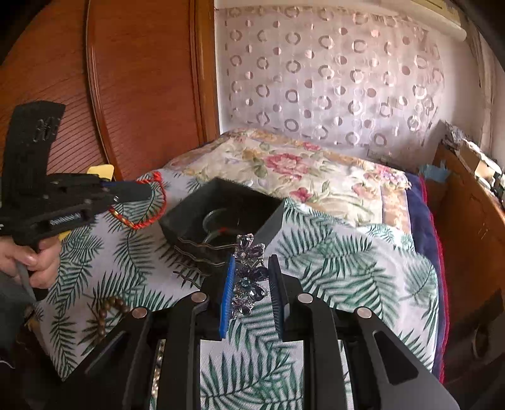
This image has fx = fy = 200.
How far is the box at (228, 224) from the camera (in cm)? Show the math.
Physical size ≈ 14.4 cm
Endpoints: (176, 205), (271, 240)
Apparent size = √((271 − 176)² + (240 − 205)²) = 101 px
Distance from the camera = focal length × physical size / apparent size = 200 × 14.4 / 101 = 28.5 cm
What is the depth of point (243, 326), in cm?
19.0
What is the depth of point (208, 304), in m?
0.076
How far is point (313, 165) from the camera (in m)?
1.056
